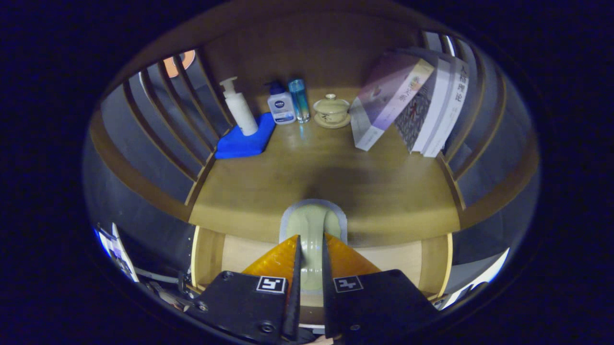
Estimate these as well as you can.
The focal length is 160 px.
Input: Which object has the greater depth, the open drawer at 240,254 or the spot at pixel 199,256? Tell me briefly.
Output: The open drawer at 240,254 is farther.
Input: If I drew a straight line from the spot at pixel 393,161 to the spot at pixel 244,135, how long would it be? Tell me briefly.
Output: Somewhere around 35.3 cm.
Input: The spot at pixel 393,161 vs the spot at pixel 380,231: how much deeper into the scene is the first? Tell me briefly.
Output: Close to 7.0 cm.
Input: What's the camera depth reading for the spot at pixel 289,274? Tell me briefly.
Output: Maybe 7.3 cm.
